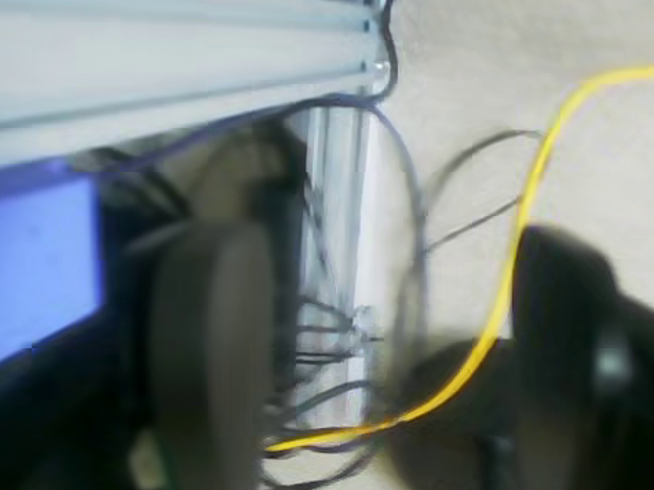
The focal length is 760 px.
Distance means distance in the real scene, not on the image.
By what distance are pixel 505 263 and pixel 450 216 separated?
7.6cm

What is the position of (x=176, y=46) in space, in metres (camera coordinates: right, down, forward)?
(-0.058, -0.078, 0.315)

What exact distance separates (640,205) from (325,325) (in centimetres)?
33.4

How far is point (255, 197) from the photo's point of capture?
2.456 ft

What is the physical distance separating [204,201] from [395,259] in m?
0.206

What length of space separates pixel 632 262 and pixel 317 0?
1.418ft

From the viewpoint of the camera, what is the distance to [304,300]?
0.761m

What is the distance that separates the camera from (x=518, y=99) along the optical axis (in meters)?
0.737

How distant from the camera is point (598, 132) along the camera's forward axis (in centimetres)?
72.5

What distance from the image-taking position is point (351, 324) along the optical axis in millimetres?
764

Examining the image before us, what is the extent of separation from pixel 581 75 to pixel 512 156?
0.322 ft

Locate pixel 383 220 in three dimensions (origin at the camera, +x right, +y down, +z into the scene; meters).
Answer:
(0.061, -0.024, 0.799)

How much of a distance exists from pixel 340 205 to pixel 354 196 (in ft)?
0.053

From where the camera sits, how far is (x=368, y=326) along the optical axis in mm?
813

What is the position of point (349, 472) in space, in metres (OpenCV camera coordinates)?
(0.027, 0.267, 0.864)

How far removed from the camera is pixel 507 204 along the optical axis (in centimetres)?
76.1

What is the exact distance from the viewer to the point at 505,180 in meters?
0.755

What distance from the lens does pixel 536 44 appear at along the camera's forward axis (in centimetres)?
72.4
